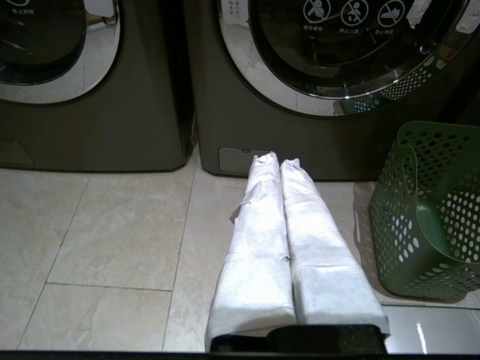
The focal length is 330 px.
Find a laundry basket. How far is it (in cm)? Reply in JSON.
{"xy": [463, 238], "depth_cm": 87.4}
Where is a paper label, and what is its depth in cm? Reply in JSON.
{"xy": [476, 16], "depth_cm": 63.9}
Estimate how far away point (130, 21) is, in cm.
65.9
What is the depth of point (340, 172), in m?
1.038
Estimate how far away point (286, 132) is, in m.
0.888
